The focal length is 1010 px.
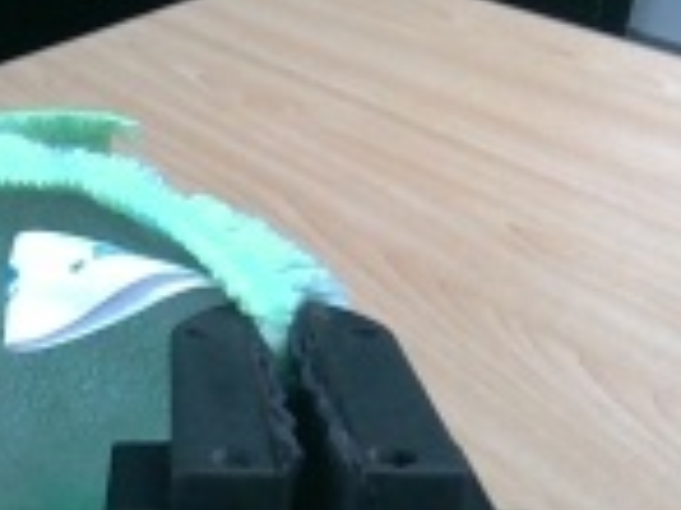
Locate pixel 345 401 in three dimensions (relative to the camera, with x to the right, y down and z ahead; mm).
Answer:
(0, 13, 88)

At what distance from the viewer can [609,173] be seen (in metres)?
0.491

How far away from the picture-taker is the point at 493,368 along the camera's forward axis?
0.371m

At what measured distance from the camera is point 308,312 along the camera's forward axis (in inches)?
4.33

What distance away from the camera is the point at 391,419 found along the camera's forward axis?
0.085 m

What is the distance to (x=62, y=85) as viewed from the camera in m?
0.575

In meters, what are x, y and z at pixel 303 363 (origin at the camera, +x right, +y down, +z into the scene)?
(-0.004, 0.011, 0.098)

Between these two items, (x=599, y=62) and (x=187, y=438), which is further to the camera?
(x=599, y=62)

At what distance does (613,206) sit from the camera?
0.467 meters

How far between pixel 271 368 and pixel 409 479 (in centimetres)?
2.4

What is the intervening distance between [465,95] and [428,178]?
92 mm

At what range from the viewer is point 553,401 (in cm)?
35.8

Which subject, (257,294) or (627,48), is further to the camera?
(627,48)

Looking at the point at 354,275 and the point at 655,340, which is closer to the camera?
the point at 655,340

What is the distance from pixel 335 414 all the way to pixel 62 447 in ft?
0.335

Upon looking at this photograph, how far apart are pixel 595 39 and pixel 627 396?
1.048 ft

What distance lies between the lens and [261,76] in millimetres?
585

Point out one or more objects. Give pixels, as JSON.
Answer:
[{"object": "small white label", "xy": [76, 280]}]
